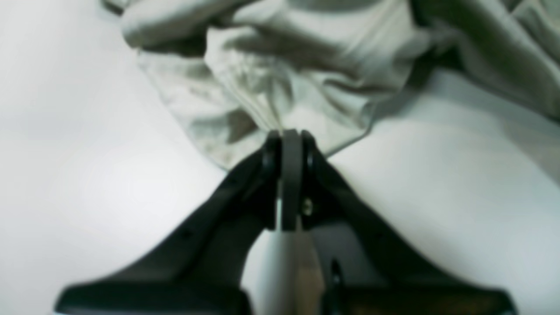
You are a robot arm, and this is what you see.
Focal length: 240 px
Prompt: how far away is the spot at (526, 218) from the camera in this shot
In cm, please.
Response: 11.7 cm

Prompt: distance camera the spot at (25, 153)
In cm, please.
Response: 13.0 cm

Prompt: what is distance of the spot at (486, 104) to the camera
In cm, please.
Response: 14.5 cm

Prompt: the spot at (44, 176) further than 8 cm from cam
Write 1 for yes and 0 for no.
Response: 1

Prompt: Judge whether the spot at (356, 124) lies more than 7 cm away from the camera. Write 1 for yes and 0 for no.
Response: 1

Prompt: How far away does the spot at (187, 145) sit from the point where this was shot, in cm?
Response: 13.3 cm

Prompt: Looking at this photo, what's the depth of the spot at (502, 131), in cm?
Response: 13.8 cm

